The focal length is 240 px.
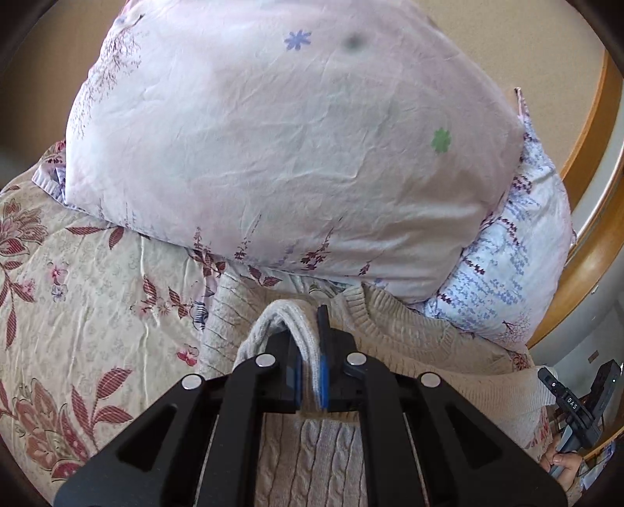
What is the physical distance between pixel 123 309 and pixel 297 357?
15.3 cm

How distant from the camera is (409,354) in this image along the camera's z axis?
0.248m

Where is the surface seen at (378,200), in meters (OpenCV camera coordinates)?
(0.052, -0.043, 0.178)

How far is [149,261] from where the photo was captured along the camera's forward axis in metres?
0.182

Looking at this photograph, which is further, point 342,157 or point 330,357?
point 342,157

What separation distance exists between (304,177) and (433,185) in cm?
11.6

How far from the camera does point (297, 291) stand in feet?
0.810

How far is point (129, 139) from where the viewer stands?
0.415ft

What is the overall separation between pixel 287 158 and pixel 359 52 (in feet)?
0.309

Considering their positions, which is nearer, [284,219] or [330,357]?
[330,357]

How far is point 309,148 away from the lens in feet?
0.486

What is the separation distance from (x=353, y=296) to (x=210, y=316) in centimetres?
15.2

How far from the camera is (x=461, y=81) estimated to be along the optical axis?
139mm

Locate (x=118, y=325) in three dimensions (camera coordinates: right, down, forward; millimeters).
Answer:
(-146, 53, 133)

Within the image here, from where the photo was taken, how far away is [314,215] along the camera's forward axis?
178mm

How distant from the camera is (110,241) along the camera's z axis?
0.564 ft

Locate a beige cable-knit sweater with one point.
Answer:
[394,332]
